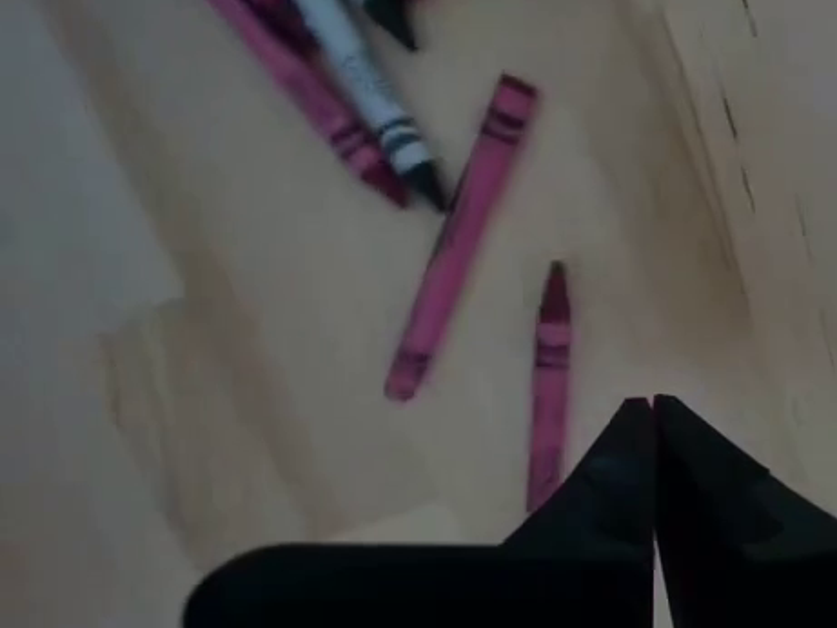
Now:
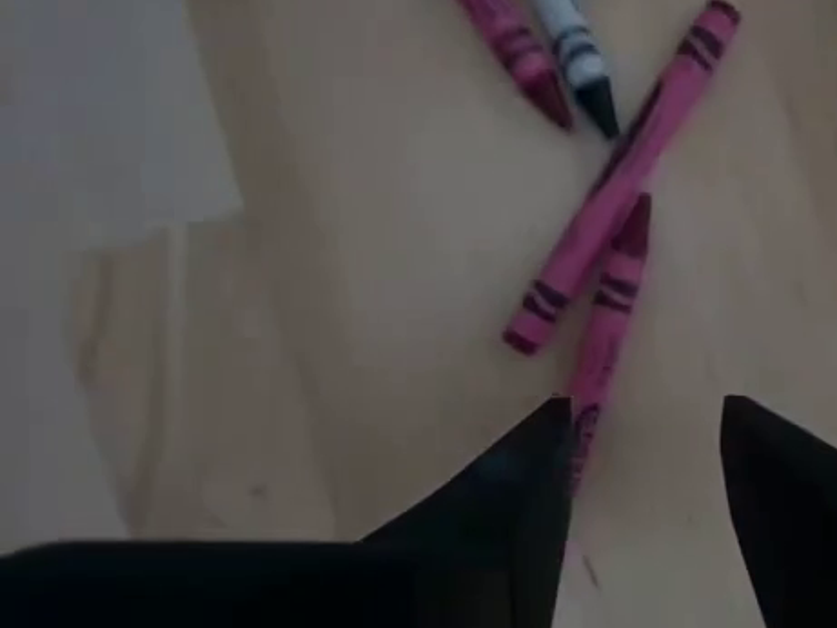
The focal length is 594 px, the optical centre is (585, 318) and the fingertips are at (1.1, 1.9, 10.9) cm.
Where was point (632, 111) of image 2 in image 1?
[453, 188]
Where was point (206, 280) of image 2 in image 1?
[174, 349]
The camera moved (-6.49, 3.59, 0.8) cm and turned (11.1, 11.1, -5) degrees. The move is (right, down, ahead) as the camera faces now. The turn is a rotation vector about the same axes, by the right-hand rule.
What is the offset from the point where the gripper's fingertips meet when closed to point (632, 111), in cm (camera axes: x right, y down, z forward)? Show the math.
Match in image 1: (453, 188)
Lens distortion: small
With the camera's turn undone = (453, 188) rotated by (-11.1, -11.1, 5) degrees = (338, 284)
Parallax in x = 338 − 632 = -294 px
Pixels from centre = 338 − 585 = -247 px
Depth = (focal length × move right − pixels from centre × move ahead) / parallax = (594 × (-6.49) − (-247) × 0.8) / (-294) = (-3855.06 − (-197.6)) / (-294) = -3657.46 / (-294) = 12.4 cm
Right of the camera = (x − centre x) × depth / focal length = (632 − 585) × 12.4 / 594 = 1.0 cm
Down from the camera = (y − centre y) × depth / focal length = (111 − 318) × 12.4 / 594 = -4.3 cm
Offset = (right, down, depth) − fingertips = (1.0, -4.3, 12.4) − (1.1, 1.9, 10.9) = (-0.1, -6.2, 1.5) cm
Between the fingers? no
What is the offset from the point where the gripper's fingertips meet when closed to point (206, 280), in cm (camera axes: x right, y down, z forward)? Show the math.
Match in image 1: (174, 349)
Lens distortion: small
With the camera's turn undone = (174, 349) rotated by (-11.1, -11.1, 5) degrees = (-47, 434)
Parallax in x = -47 − 206 = -253 px
Pixels from centre = -47 − 585 = -632 px
Depth = (focal length × move right − pixels from centre × move ahead) / parallax = (594 × (-6.49) − (-632) × 0.8) / (-253) = (-3855.06 − (-505.6)) / (-253) = -3349.46 / (-253) = 13.2 cm
Right of the camera = (x − centre x) × depth / focal length = (206 − 585) × 13.2 / 594 = -8.4 cm
Down from the camera = (y − centre y) × depth / focal length = (280 − 318) × 13.2 / 594 = -0.8 cm
Offset = (right, down, depth) − fingertips = (-8.4, -0.8, 13.2) − (1.1, 1.9, 10.9) = (-9.5, -2.7, 2.3) cm
Between the fingers? no
